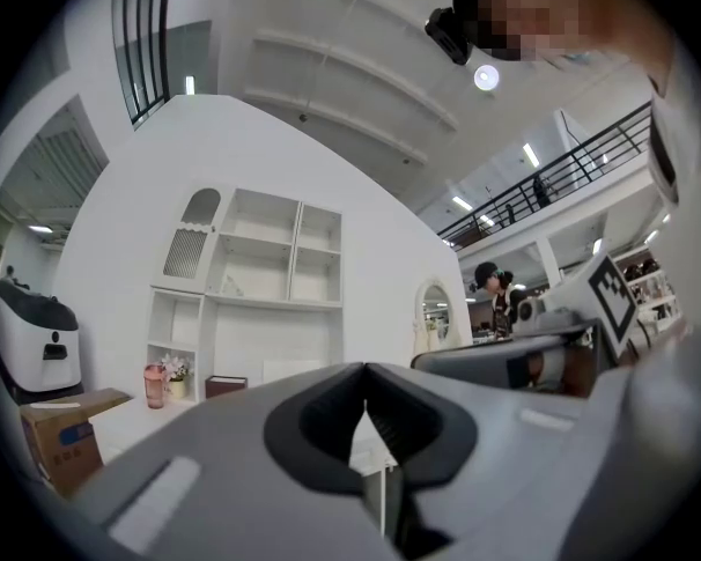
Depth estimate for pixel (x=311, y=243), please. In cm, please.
Pixel (x=311, y=243) sits about 126.2 centimeters away.
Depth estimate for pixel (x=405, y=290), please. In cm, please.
Pixel (x=405, y=290) sits about 154.8 centimeters away.
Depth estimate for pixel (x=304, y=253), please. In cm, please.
Pixel (x=304, y=253) sits about 104.8 centimeters away.
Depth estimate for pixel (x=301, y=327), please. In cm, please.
Pixel (x=301, y=327) sits about 107.8 centimeters away.
